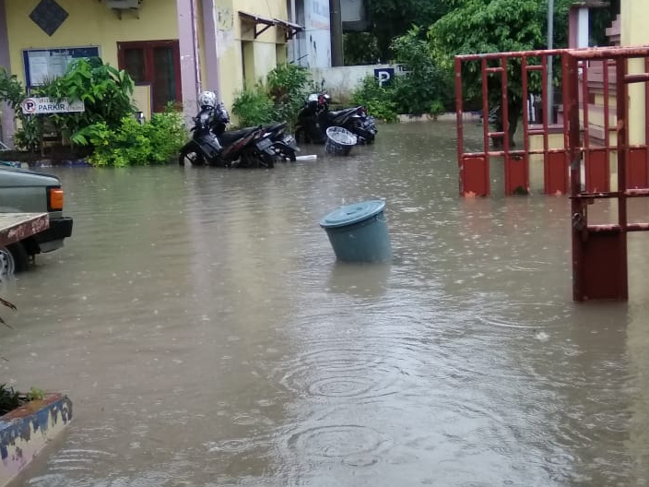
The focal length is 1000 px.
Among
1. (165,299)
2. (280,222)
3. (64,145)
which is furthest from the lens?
(64,145)

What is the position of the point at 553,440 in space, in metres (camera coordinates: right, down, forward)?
(1.12, 0.96, 4.91)

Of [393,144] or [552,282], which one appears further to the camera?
[393,144]

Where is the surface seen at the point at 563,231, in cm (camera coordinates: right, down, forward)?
(248, -12, 1034)

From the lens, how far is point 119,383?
19.8ft

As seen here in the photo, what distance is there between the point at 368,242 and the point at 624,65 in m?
3.04

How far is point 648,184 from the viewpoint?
11.9m

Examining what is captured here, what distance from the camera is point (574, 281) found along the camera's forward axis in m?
7.42

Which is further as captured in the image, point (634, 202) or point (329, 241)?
point (634, 202)

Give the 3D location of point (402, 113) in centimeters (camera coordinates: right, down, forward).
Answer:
(234, -390, 2987)

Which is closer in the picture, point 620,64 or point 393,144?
point 620,64

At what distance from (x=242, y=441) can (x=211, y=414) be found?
45 centimetres

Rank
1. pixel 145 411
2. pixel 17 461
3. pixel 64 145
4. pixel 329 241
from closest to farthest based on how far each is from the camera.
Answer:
pixel 17 461 < pixel 145 411 < pixel 329 241 < pixel 64 145

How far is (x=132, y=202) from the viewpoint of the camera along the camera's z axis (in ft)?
45.2

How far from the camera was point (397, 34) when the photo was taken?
118 ft

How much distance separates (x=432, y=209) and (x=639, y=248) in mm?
3388

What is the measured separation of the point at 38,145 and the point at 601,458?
17.1 meters

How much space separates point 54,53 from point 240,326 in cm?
1554

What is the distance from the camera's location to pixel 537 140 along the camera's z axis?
1866 cm

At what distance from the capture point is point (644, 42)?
12240mm

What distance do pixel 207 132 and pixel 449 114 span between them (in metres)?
13.1

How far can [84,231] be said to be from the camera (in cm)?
1157

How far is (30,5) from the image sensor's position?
826 inches
